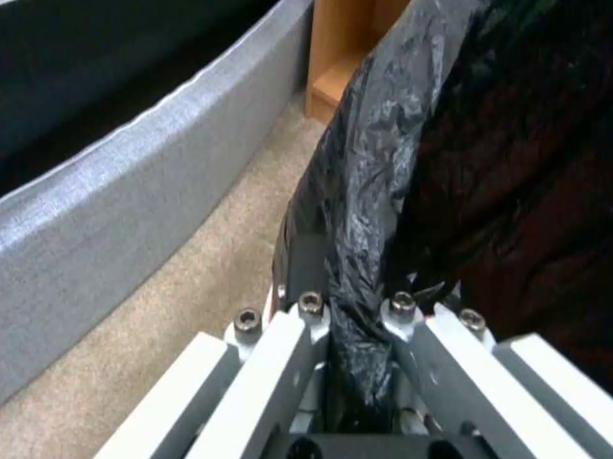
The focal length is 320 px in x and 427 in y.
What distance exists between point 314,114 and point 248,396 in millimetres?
694

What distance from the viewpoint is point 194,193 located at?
49.7cm

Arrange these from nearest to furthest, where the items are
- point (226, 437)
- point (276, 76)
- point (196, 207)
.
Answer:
point (226, 437)
point (196, 207)
point (276, 76)

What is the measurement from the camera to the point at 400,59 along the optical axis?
0.342 ft

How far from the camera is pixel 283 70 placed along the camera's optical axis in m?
0.62

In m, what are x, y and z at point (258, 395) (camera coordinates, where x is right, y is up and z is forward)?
(-0.011, -0.028, 0.069)

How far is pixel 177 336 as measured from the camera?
0.46m

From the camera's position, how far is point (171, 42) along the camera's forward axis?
0.42m

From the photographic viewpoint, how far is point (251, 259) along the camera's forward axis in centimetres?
53.3

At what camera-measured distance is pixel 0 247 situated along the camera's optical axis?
1.002 ft

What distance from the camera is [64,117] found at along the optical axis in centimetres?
34.4

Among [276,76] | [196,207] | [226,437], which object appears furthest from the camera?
[276,76]

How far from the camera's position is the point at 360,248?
99 mm

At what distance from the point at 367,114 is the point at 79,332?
0.48m

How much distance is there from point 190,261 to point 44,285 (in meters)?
0.20

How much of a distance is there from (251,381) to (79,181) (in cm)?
37.3

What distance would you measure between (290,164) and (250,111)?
0.13m

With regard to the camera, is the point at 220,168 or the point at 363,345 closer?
the point at 363,345

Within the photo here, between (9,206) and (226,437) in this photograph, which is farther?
(9,206)

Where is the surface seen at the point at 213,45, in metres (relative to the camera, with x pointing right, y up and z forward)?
(-0.144, 0.214, 0.484)

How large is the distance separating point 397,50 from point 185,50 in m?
0.42

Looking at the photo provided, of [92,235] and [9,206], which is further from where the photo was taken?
[92,235]

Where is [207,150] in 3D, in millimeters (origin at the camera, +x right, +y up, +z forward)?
(-152, 91, 481)
